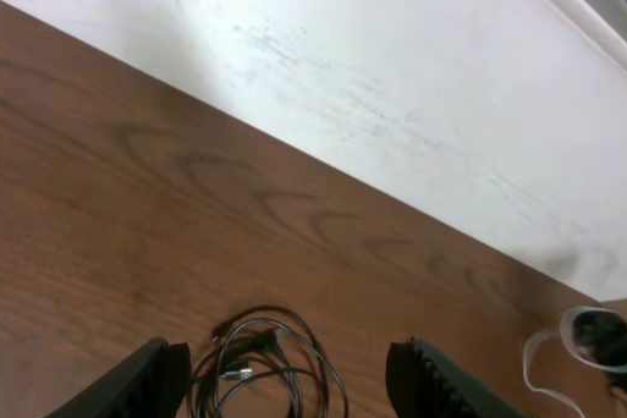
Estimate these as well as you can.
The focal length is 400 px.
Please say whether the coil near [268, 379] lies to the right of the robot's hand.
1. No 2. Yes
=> 1. No
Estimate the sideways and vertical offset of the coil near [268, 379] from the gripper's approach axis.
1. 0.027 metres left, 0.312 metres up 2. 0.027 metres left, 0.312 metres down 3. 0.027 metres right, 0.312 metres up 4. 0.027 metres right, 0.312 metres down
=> 2. 0.027 metres left, 0.312 metres down
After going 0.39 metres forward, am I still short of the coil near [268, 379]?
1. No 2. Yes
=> 1. No
